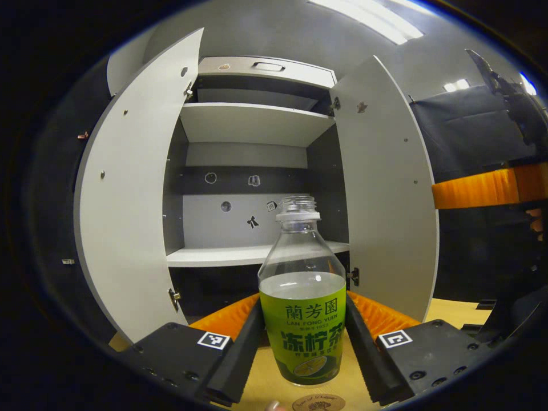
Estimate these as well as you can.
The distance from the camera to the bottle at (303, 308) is 9.1 cm.
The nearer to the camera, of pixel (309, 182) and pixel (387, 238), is pixel (387, 238).
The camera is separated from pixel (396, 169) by 30.1 cm.
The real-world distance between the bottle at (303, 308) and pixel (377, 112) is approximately 45.2 cm.
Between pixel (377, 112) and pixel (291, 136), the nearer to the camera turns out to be pixel (377, 112).
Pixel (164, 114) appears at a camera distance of 28.9 cm.
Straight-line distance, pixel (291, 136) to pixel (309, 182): 22.7 cm.
